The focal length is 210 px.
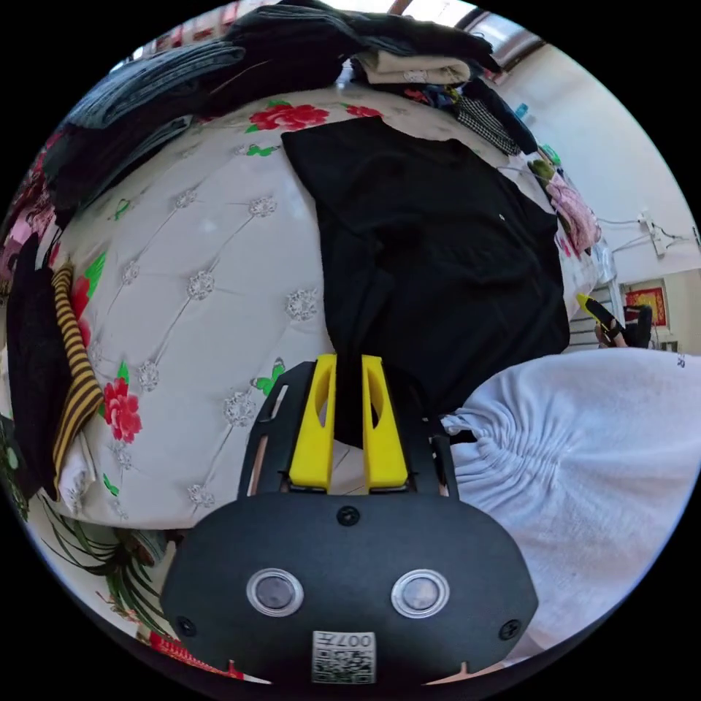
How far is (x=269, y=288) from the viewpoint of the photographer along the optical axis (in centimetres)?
24.6

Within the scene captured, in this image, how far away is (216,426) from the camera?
22.3 cm

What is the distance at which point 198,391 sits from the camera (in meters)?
0.220

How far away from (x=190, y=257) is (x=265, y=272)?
12.3 cm

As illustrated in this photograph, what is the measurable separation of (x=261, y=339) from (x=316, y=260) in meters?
0.128

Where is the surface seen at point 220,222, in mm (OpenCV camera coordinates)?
(-199, -200, 231)

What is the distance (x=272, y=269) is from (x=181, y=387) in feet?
0.649

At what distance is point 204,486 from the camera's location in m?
0.211

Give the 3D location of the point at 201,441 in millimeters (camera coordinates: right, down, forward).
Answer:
(-203, 111, 216)

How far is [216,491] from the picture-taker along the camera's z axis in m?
0.215

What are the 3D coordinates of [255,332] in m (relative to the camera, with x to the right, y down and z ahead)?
(-0.124, -0.030, 0.241)

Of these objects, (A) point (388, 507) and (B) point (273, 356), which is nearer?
(A) point (388, 507)

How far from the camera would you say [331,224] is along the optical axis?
262mm

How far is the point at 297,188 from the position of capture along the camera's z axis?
0.257 m

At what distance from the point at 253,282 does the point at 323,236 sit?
11.7 centimetres

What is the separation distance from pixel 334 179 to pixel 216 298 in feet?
0.835

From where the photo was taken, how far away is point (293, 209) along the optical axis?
0.255 m

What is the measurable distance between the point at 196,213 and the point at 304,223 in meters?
0.183

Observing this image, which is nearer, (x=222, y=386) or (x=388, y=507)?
(x=388, y=507)

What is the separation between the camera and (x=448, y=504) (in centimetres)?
4.7
